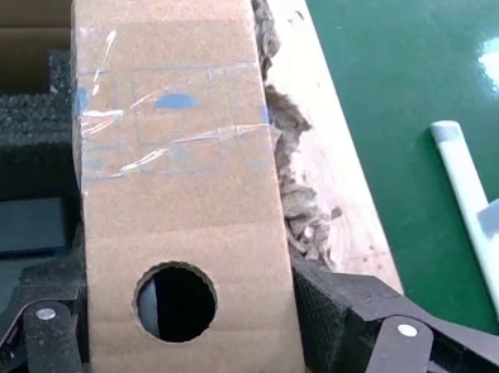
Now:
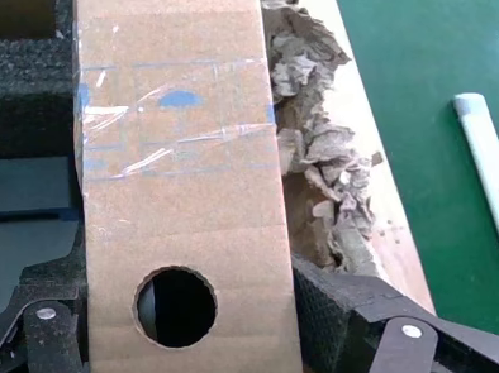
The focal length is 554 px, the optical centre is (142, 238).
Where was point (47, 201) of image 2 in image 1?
[42, 239]
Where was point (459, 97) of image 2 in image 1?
[436, 125]
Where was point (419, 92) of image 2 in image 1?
[398, 121]
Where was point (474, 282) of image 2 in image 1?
[454, 303]
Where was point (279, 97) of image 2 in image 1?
hidden
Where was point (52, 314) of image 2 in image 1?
on the gripper
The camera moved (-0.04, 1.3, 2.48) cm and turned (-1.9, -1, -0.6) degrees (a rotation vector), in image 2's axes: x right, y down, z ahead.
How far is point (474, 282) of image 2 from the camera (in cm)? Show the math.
In image 1: (454, 303)
Lens distortion: small
Without the rotation = (454, 303) rotated by (1.9, 1, 0.6) degrees = (465, 288)
Disparity in x = 465 - 474 = -9 px, too small to triangulate
Depth ≈ 95.3 cm
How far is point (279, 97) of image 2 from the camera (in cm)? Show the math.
In image 1: hidden, so can't triangulate
Depth ≈ 19.0 cm
